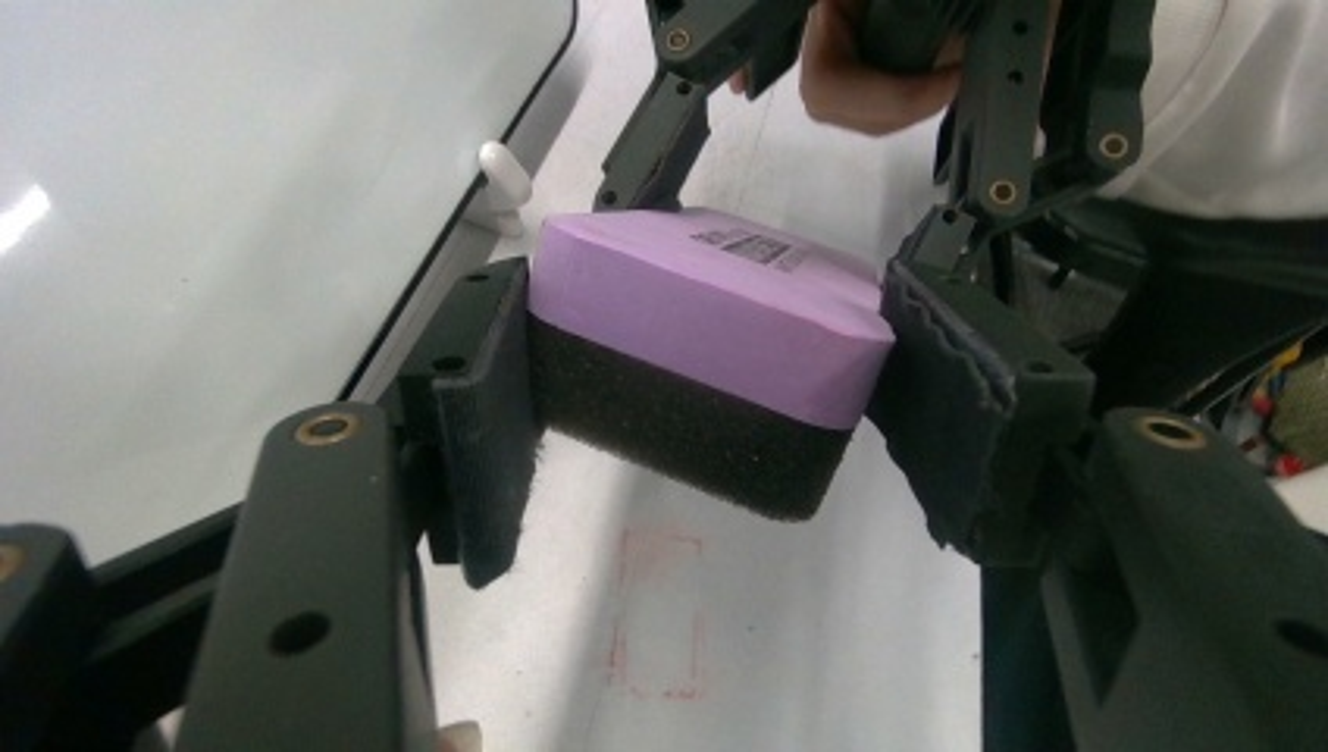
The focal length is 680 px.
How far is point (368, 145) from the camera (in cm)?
18.5
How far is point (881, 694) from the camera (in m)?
0.193
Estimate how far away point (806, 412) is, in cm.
10.0
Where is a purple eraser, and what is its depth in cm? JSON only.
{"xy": [693, 289], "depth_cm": 9.9}
